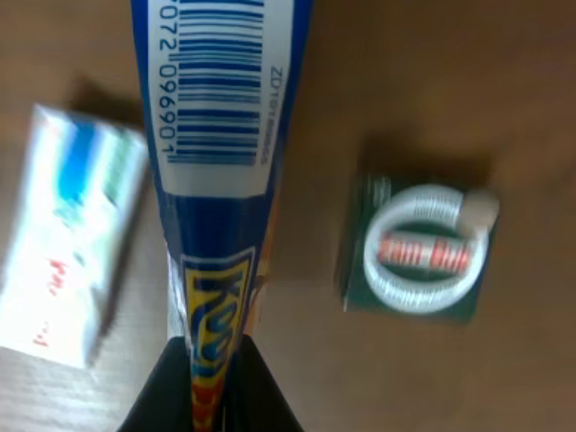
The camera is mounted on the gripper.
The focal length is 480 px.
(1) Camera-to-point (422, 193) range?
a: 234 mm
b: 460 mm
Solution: a
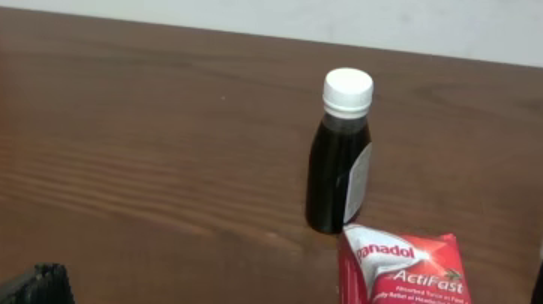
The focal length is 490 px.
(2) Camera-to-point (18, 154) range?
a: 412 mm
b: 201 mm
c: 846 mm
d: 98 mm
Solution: a
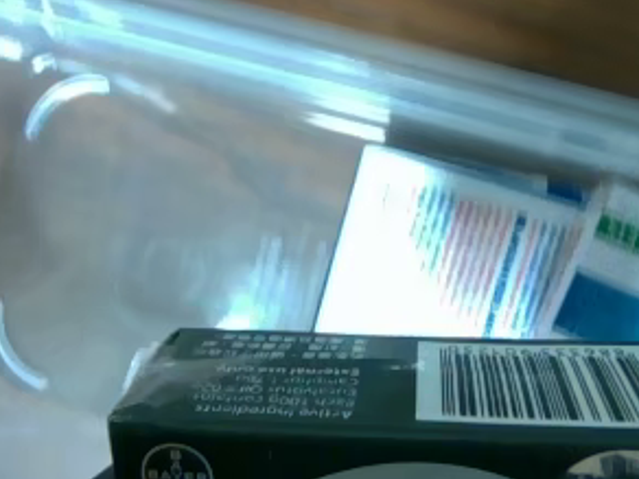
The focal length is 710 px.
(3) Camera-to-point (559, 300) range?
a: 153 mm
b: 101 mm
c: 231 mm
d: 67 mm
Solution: a
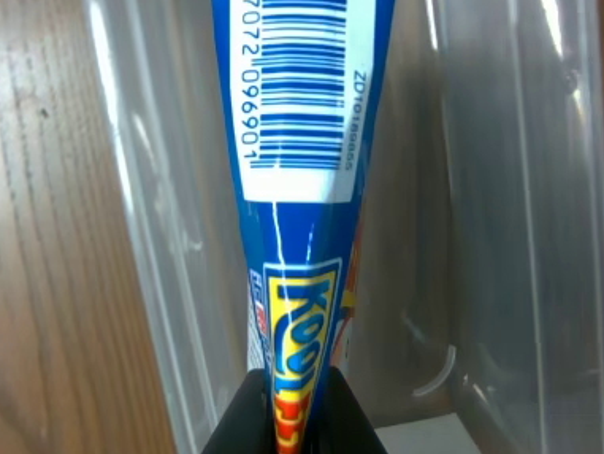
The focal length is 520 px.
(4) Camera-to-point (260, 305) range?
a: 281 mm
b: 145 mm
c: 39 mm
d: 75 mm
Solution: d
